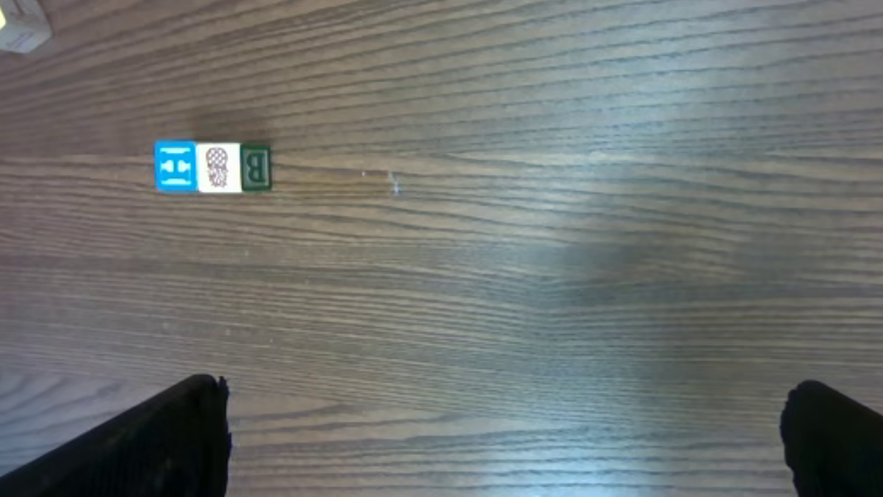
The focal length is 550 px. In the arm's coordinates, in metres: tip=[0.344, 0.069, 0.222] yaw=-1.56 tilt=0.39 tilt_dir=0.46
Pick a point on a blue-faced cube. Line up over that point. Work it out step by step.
Blue-faced cube: pixel (176, 150)
Going straight down, the gripper lands at: (592, 233)
Gap right in the image ≈ -0.255 m
Gap up in the image ≈ 0.047 m
Image right, in the arm's axes = (cos(yaw), sin(yaw)) = (cos(-1.56), sin(-1.56)) = (0.011, -1.000)
Image up, in the arm's axes = (-sin(yaw), cos(yaw)) = (1.000, 0.011)
Move = gap right × image right + gap up × image up = -0.255 × (0.011, -1.000) + 0.047 × (1.000, 0.011) = (0.044, 0.256) m
Goal = tip + move = (0.344, 0.069) + (0.044, 0.256) = (0.388, 0.325) m
Distance to move = √(0.044² + 0.256²) = 0.260 m
Lined up to begin with (within 0.02 m)? 0.260 ≥ 0.02, so no
